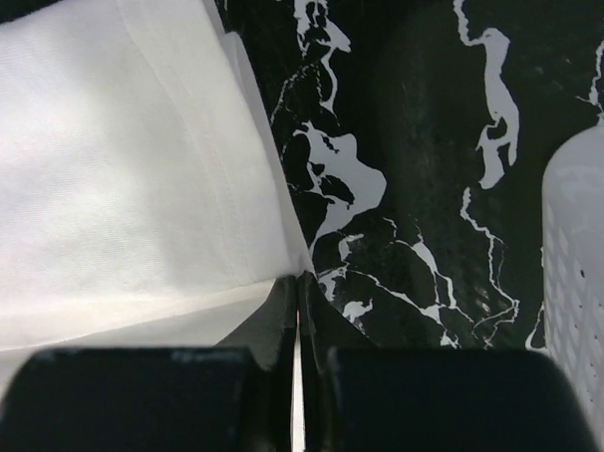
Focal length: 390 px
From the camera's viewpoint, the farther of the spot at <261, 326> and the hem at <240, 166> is the hem at <240, 166>.
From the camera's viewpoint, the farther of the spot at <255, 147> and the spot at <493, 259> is the spot at <493, 259>.
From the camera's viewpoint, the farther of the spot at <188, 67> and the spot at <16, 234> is the spot at <16, 234>.
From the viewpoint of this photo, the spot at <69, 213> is 0.14 m away.
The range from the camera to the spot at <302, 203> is 0.14 m.
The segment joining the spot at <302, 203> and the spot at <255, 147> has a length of 0.03 m.
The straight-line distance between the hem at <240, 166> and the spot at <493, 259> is 0.11 m.
